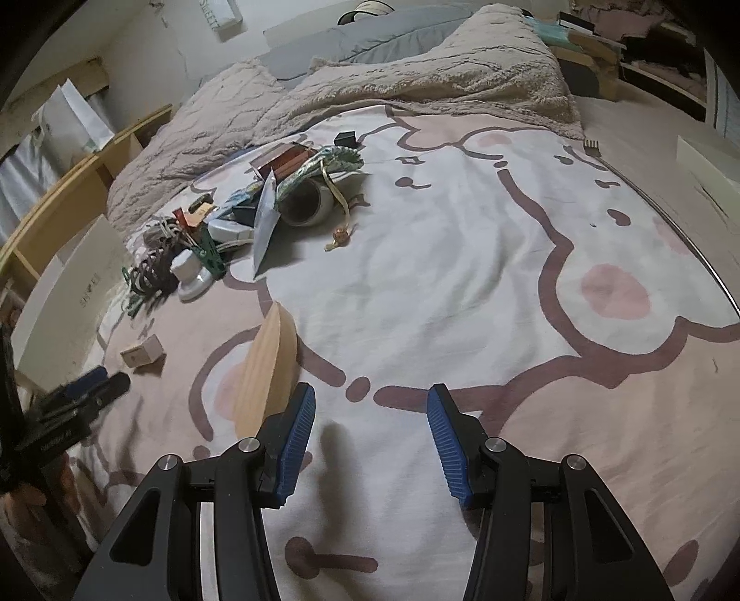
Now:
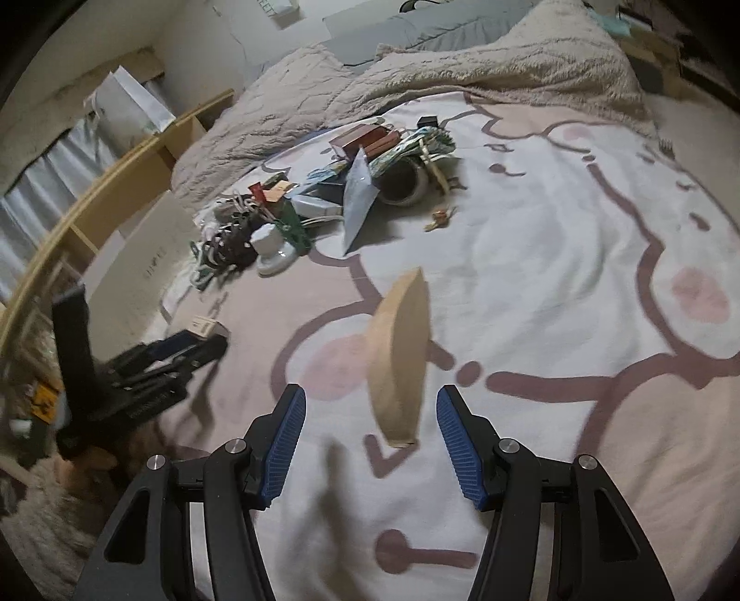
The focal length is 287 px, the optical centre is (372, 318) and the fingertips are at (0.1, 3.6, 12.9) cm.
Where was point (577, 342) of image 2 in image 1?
[470, 351]
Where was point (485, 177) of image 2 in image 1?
[391, 191]
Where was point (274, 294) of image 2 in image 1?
[192, 319]
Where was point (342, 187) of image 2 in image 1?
[254, 210]
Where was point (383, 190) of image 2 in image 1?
[287, 212]
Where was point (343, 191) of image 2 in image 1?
[255, 214]
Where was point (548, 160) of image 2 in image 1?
[457, 170]
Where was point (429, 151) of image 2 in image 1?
[330, 172]
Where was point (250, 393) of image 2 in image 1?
[173, 415]
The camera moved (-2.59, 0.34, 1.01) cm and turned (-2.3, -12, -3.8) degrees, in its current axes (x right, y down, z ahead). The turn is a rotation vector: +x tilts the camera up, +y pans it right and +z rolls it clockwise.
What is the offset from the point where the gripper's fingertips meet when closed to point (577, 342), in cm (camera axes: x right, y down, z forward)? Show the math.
Match in image 1: (470, 351)
Lens distortion: too large to triangulate
Depth ≈ 11.0 cm
Right of the camera ≈ 9.7 cm
Down from the camera ≈ 1.1 cm
From the fingertips = (right, down, depth) − fingertips = (9.7, 1.1, 11.0) − (0.1, 3.6, 12.9) = (9.6, -2.5, -1.9) cm
If I closed now, would that point be between the fingertips? no
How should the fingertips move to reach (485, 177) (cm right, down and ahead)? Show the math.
Match in image 1: (391, 191)
Lens distortion: too large to triangulate
Depth ≈ 21.2 cm
Right of the camera ≈ 9.8 cm
Down from the camera ≈ -12.2 cm
From the fingertips = (right, down, depth) − fingertips = (9.8, -12.2, 21.2) − (0.1, 3.6, 12.9) = (9.7, -15.8, 8.3) cm
If I closed now, would that point be between the fingertips? no
